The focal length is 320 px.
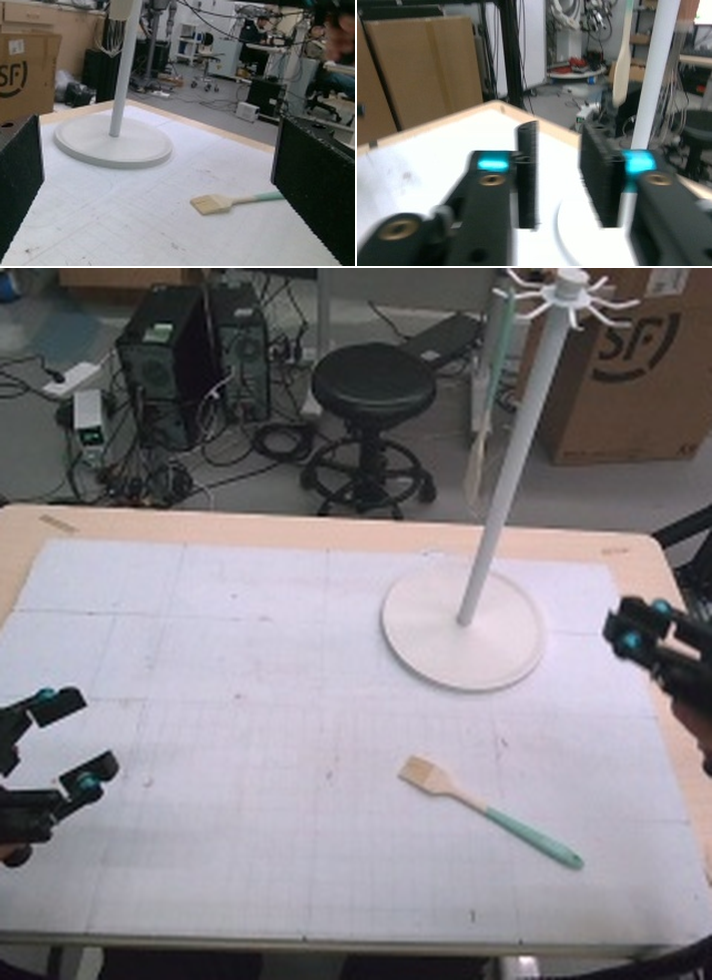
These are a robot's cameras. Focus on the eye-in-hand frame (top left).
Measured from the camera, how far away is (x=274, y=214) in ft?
1.443

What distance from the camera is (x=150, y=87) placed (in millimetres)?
3666

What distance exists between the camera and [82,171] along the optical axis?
0.434 m

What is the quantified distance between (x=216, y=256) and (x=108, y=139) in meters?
0.274

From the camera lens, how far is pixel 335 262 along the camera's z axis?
0.375 m

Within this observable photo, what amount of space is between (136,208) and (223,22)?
4.538 metres

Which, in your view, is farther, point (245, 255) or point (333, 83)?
point (333, 83)

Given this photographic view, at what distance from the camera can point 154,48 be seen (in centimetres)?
390.4

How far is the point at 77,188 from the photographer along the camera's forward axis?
391 millimetres

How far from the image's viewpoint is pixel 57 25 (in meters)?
3.046

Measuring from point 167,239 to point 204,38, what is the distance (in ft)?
16.099

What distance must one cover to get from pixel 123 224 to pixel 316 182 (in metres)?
0.287

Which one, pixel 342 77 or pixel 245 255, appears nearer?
pixel 245 255

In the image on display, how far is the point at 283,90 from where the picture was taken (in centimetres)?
325.7

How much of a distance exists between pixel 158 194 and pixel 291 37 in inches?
150.39

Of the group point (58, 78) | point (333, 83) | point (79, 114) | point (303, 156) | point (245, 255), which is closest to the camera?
point (303, 156)

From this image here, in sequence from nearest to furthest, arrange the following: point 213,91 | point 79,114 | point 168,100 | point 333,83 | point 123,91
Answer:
1. point 123,91
2. point 79,114
3. point 168,100
4. point 333,83
5. point 213,91

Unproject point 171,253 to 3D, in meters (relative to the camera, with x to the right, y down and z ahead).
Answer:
(-0.007, 0.121, 0.323)

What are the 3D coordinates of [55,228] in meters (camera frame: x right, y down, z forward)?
(-0.126, 0.100, 0.314)

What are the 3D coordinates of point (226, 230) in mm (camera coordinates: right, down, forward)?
(54, 112, 381)

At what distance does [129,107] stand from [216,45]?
4.523 m

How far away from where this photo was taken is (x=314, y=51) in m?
3.496

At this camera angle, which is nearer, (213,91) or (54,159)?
(54,159)
